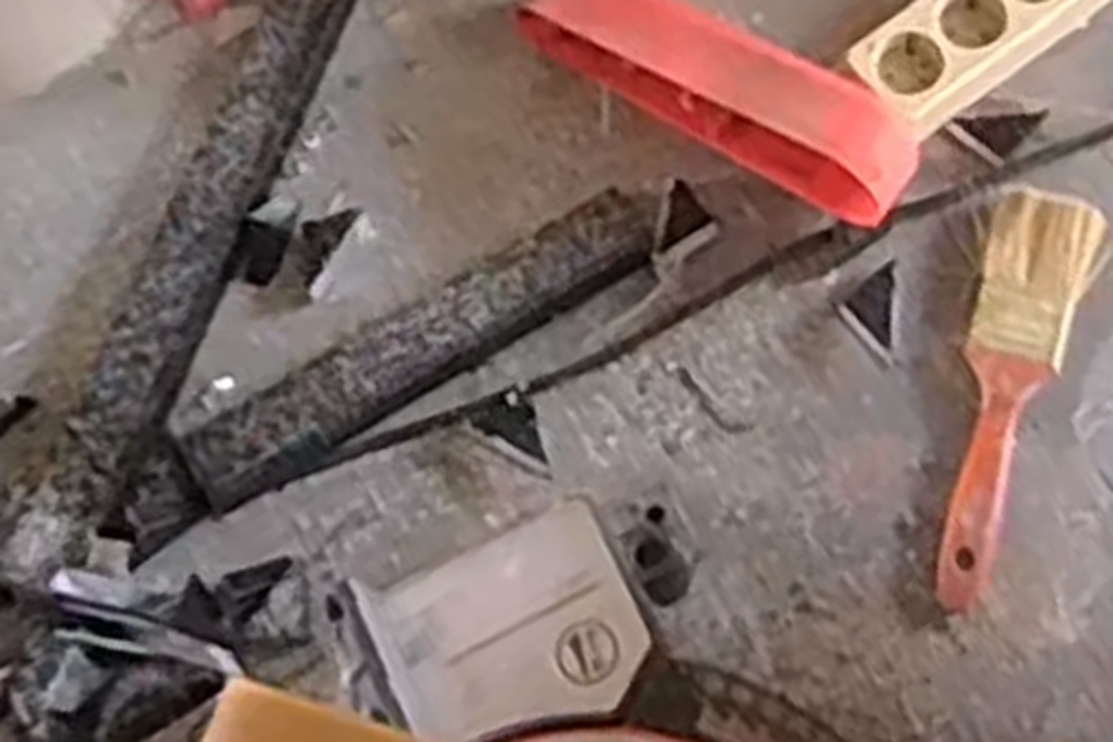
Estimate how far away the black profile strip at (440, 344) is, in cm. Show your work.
Edge pixels: (191, 480), (686, 187)
True size ≈ 30.4 cm
Size in the image = √((686 - 191)² + (480 - 187)²) = 575 px
Focal length ≈ 1620 px
Depth = focal length · true size / size in the image = 1620 · 30.4 / 575 = 85.6 cm
